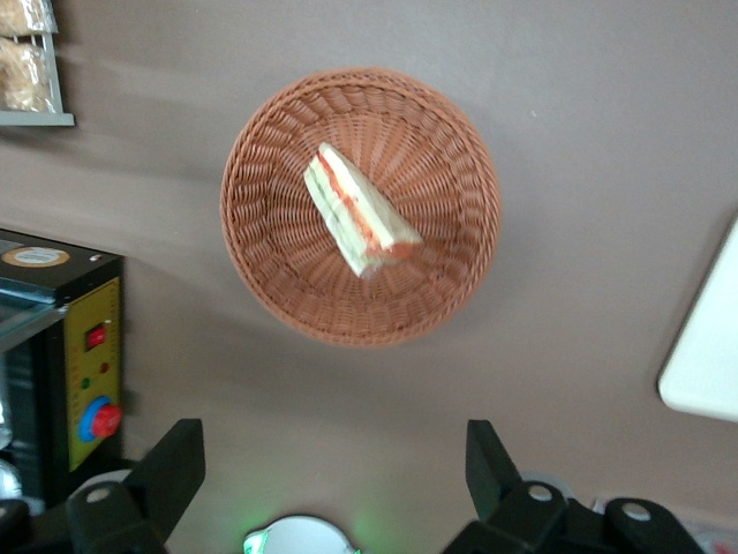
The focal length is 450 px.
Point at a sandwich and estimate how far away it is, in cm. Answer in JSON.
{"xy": [356, 214], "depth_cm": 42.0}
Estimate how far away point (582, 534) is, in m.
0.097
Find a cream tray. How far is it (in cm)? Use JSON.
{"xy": [710, 359], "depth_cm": 54.6}
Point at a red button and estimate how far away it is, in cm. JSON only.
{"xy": [96, 337], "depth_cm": 53.3}
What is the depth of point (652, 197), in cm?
49.0
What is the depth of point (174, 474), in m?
0.126
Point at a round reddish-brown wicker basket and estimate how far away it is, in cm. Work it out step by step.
Position in the image: (438, 266)
Edges: (220, 207), (499, 207)
Span in pixels = 499 − 220 = 279 px
Physical span ≈ 29.3 cm
Distance = focal length × physical span ÷ span in pixels = 450 × 29.3 ÷ 279 = 47.3 cm
